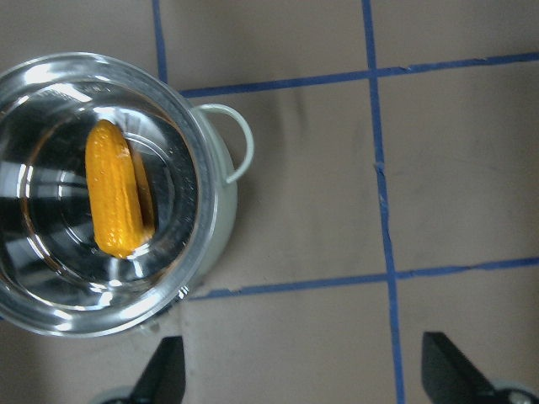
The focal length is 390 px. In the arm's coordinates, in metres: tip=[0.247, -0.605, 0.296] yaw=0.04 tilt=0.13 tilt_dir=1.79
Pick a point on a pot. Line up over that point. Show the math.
Pot: pixel (62, 288)
Spot straight below the gripper: (289, 261)
Gap right in the picture ≈ -0.217 m
Gap up in the picture ≈ -0.012 m
Picture right, in the arm's axes = (cos(yaw), sin(yaw)) = (cos(0.04), sin(0.04)) = (0.999, 0.040)
Picture up, in the arm's axes = (-sin(yaw), cos(yaw)) = (-0.040, 0.999)
Move = gap right × picture right + gap up × picture up = -0.217 × (0.999, 0.040) + (-0.012) × (-0.040, 0.999) = (-0.216, -0.021) m
New position = tip + move = (0.247, -0.605) + (-0.216, -0.021) = (0.031, -0.626) m
Length of the move = √((-0.216)² + (-0.021)²) = 0.217 m
Already lined up (within 0.02 m)? 0.217 ≥ 0.02, so no
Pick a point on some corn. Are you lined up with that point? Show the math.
Corn: pixel (120, 231)
Spot straight below the gripper: (289, 261)
Gap right in the picture ≈ -0.160 m
Gap up in the picture ≈ 0.040 m
Picture right, in the arm's axes = (cos(yaw), sin(yaw)) = (cos(0.04), sin(0.04)) = (0.999, 0.040)
Picture up, in the arm's axes = (-sin(yaw), cos(yaw)) = (-0.040, 0.999)
Move = gap right × picture right + gap up × picture up = -0.160 × (0.999, 0.040) + 0.040 × (-0.040, 0.999) = (-0.161, 0.034) m
New position = tip + move = (0.247, -0.605) + (-0.161, 0.034) = (0.086, -0.571) m
Length of the move = √((-0.161)² + 0.034²) = 0.165 m
Lined up (within 0.02 m)? 0.165 ≥ 0.02, so no
